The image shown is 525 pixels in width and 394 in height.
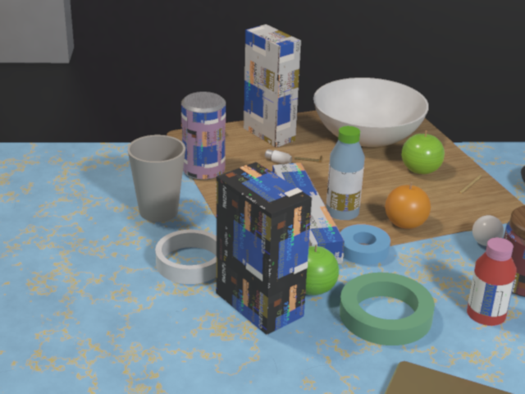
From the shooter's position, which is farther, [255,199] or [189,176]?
[189,176]

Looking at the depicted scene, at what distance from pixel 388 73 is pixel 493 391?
2.651 meters

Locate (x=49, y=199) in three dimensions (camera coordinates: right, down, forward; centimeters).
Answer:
(-31.5, 0.3, 133.7)

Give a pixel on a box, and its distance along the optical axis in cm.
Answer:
(271, 84), 144.7 cm

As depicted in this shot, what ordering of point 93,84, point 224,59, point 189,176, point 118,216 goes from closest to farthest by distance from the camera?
1. point 118,216
2. point 189,176
3. point 93,84
4. point 224,59

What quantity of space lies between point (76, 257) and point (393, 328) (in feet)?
1.429

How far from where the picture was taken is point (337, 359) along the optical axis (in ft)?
3.463

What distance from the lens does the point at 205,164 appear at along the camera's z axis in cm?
137.6

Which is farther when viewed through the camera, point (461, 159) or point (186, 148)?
point (461, 159)

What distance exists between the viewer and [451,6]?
13.908 ft

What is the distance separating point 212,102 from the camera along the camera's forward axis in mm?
1350

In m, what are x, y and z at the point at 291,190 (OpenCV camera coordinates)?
(0.034, -0.008, 1.041)

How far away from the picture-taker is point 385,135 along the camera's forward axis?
1442 millimetres

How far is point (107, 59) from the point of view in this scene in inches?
141.01

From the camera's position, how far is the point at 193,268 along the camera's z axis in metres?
1.160

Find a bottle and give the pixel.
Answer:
(492, 284)

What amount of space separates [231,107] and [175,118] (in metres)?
0.215

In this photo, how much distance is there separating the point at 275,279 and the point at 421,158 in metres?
0.441

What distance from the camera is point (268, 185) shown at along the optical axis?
1.049 m
